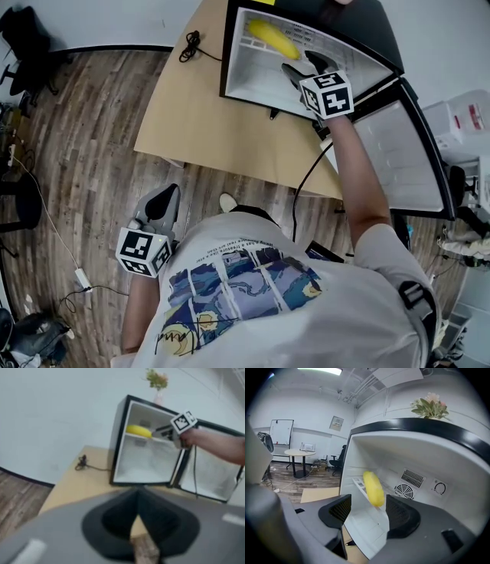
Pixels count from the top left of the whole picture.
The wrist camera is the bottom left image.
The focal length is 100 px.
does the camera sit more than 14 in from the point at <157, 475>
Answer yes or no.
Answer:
Yes.
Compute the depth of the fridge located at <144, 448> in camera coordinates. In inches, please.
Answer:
27.6 in.
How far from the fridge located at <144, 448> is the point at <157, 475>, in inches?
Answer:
Looks like 8.8 in.
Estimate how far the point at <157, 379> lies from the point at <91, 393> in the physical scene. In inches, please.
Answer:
About 30.8 in apart.
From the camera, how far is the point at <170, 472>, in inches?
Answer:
24.2 in from the camera.
